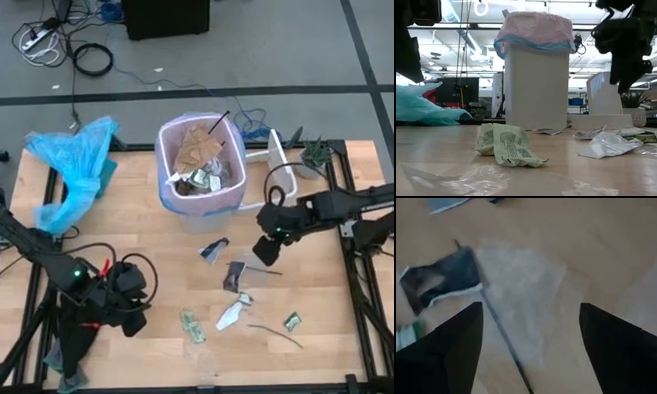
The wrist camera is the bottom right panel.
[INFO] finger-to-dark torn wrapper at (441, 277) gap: 14.2 cm
